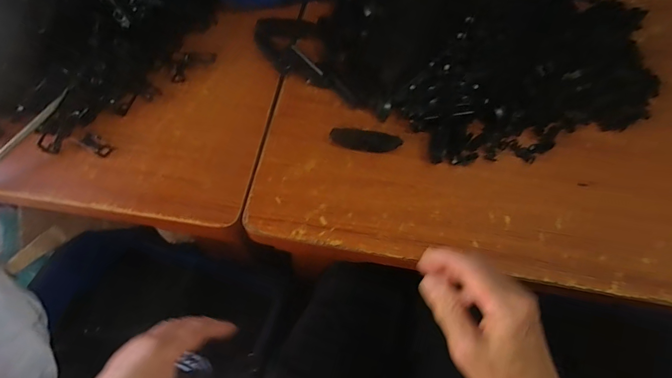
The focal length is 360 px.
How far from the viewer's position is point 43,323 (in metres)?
0.54

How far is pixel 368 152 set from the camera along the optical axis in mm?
416

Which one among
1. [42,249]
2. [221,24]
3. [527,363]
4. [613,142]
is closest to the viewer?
[527,363]

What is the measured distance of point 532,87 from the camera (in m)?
0.43

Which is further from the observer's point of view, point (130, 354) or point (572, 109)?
point (572, 109)

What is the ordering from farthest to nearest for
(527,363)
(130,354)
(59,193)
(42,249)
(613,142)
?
(42,249) → (613,142) → (59,193) → (130,354) → (527,363)

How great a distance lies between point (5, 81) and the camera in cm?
39.4

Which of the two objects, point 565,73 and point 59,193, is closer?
point 59,193

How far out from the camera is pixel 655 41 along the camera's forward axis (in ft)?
1.78

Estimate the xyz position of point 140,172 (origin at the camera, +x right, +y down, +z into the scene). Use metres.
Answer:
(-0.211, -0.018, 0.391)

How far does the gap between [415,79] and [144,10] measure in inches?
13.87

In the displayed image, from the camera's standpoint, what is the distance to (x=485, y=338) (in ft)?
0.87

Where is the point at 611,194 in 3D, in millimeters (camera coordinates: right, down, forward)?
(308, 6, 405)

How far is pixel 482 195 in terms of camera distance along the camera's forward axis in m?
0.40

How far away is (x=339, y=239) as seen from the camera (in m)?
0.36

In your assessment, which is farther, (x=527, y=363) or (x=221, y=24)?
(x=221, y=24)

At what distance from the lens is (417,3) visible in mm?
470

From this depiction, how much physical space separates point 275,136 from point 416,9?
9.80 inches

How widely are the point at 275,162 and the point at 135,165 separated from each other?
15.1cm

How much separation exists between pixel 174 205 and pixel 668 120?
60.7 cm

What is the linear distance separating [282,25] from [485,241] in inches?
14.84

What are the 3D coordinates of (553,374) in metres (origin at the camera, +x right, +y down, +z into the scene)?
(0.156, 0.133, 0.260)

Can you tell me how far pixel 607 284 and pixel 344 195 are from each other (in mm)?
276
